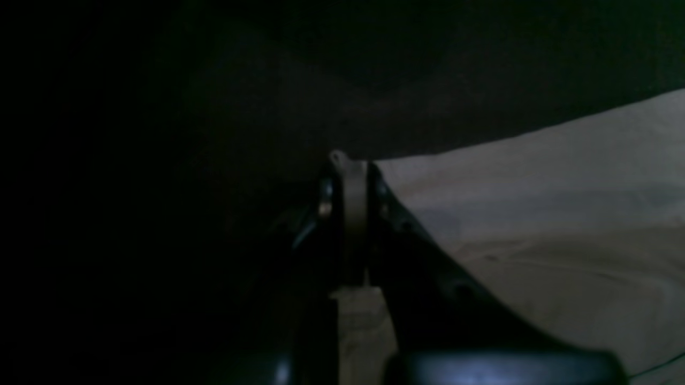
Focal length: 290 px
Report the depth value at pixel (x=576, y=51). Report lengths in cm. around 17.8 centimeters
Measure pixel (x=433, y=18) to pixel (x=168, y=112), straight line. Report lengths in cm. around 16.6 centimeters
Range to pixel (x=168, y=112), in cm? around 16.9 centimeters
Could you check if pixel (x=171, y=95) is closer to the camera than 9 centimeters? no
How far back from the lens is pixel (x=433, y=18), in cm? around 17.3 centimeters
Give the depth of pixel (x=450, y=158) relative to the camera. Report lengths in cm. around 17.7 centimeters
